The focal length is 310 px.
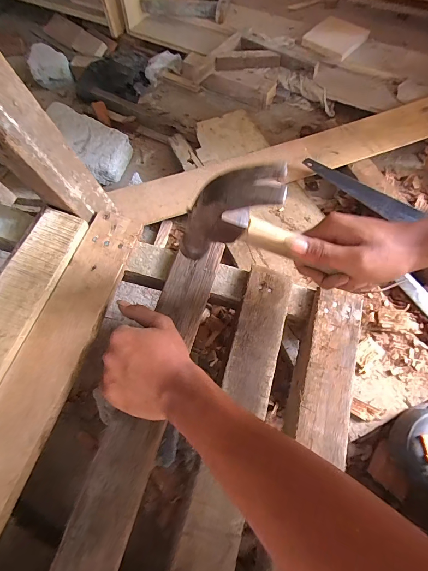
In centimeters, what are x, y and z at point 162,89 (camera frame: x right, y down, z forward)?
(-12.8, -48.9, 77.8)

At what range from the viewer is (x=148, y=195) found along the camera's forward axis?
0.594 m

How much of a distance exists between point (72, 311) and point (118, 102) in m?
0.627

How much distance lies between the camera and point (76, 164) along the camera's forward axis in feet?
1.203

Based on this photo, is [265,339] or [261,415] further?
[265,339]

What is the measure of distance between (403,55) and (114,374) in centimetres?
89.3

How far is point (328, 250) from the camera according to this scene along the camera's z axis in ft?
0.906

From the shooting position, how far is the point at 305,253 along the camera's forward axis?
11.05 inches

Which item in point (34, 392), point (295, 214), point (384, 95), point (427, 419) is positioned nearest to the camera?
point (34, 392)

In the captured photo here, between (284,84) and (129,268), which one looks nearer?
(129,268)

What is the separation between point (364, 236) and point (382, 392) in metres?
0.265

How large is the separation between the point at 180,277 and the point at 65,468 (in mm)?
307

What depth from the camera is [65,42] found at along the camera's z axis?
0.883 metres

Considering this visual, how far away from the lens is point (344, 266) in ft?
0.901

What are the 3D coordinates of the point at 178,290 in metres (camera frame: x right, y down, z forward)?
(-0.042, 0.006, 0.374)

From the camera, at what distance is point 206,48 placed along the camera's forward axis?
791 millimetres

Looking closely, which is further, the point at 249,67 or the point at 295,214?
the point at 249,67

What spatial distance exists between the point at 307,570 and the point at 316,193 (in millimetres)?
598

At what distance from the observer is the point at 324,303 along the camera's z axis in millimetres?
410

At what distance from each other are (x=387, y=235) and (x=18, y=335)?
0.367 metres

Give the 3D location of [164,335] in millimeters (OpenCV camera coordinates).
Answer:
(-51, 53, 324)

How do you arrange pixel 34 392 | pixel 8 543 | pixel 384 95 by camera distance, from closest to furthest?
1. pixel 34 392
2. pixel 8 543
3. pixel 384 95

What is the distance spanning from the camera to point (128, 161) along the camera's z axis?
67.4cm
